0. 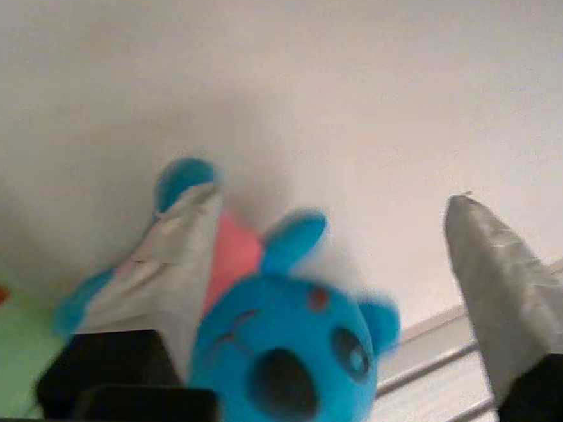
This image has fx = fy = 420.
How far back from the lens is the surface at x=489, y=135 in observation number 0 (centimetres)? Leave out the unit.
40.2
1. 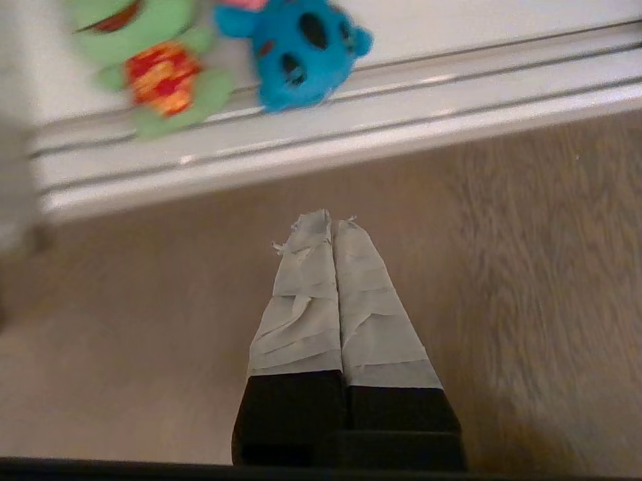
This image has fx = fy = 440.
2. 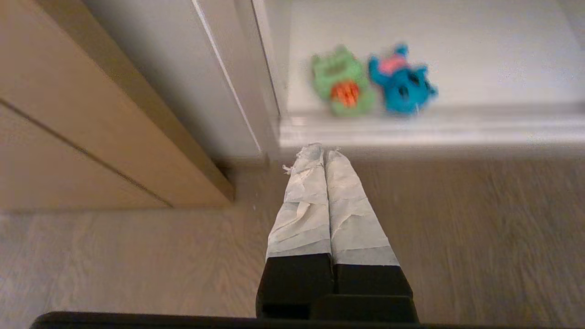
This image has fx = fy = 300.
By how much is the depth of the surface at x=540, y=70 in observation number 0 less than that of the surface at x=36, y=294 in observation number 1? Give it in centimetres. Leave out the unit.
9.2
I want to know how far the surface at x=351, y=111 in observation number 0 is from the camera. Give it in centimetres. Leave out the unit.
38.5
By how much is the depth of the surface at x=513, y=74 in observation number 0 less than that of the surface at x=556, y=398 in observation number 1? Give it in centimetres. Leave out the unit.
23.7
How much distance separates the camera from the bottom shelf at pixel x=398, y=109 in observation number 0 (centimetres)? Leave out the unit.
39.4
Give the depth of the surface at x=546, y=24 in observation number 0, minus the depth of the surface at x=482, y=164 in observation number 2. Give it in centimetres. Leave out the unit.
-29.3
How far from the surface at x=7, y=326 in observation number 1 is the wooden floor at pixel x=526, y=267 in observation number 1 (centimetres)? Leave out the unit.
72.0
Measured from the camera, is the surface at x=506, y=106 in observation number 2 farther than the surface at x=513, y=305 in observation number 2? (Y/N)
Y.
